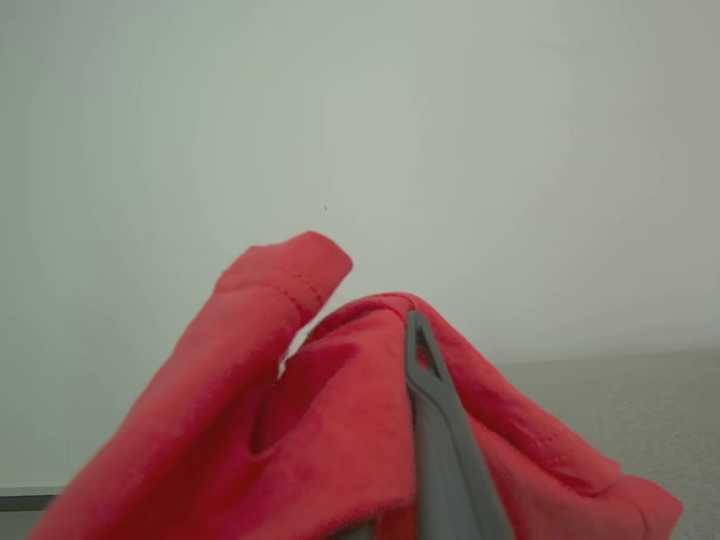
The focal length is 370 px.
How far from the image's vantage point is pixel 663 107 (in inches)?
22.83

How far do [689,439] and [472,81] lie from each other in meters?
0.56

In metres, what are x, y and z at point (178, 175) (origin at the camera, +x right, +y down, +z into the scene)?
(-0.284, -0.148, 0.628)

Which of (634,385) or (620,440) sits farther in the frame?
(634,385)

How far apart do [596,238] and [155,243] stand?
764 millimetres

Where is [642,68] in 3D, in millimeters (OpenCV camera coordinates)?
(462, -334, 569)

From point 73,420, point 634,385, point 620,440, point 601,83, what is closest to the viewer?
point 620,440

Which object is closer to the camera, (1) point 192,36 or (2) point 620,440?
(2) point 620,440

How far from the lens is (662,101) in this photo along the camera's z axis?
57.8 cm

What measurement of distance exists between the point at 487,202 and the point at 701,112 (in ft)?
1.33

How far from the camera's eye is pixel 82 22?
1.918 ft

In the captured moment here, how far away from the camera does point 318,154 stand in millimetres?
618

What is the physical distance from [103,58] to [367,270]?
50.0 centimetres

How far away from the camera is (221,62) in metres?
0.59

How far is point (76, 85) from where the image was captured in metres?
0.60

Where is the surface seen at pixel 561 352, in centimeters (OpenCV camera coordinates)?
(40.0, 16.3, 68.3)

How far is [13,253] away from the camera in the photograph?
2.149 ft

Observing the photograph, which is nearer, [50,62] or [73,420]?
[50,62]

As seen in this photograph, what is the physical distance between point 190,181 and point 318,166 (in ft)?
0.67

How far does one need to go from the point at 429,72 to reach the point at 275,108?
24.4 centimetres

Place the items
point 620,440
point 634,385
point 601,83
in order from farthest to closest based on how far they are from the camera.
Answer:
1. point 601,83
2. point 634,385
3. point 620,440

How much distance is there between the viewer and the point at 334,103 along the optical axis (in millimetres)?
602

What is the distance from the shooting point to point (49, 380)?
2.300ft
